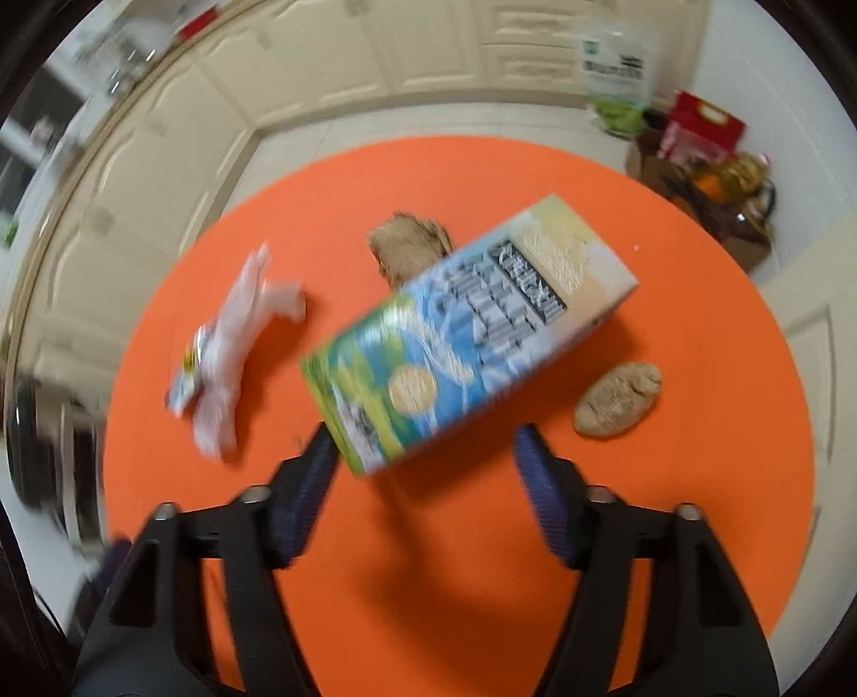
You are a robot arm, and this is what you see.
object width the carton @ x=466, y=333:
0.045 m
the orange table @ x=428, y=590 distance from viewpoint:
0.111 m
